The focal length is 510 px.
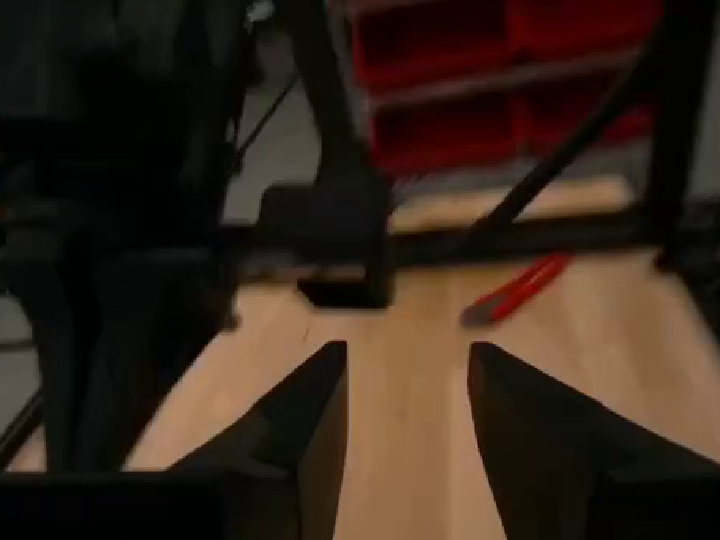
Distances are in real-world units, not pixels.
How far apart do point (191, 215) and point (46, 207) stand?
0.047m

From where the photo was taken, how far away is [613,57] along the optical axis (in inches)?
68.35

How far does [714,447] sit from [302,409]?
17.89 inches

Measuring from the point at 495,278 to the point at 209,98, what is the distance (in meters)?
0.503

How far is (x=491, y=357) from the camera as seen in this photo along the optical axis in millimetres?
97

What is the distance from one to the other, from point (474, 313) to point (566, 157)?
0.661 ft

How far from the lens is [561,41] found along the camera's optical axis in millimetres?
1739

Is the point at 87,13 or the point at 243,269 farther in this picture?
the point at 243,269

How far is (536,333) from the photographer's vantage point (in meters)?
0.544

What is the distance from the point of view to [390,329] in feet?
1.961

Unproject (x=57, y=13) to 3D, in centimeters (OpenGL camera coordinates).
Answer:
(-7.4, 6.2, -12.5)

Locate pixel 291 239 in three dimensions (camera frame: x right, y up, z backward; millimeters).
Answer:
(-21, 9, -157)

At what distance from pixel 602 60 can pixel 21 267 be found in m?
1.979

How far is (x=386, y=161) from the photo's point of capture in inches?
81.33

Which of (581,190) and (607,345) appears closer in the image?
(607,345)

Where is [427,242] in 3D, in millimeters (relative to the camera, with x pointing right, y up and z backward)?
(92, 38, -702)

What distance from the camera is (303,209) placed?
0.159m

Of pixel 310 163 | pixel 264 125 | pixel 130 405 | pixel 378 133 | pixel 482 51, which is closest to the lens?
pixel 130 405

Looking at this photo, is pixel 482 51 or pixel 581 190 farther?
pixel 482 51

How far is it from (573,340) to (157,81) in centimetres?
48.4

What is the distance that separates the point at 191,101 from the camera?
0.180 metres

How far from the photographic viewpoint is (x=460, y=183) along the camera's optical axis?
202.5 centimetres

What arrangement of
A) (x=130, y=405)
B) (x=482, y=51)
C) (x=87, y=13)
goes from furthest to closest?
1. (x=482, y=51)
2. (x=130, y=405)
3. (x=87, y=13)
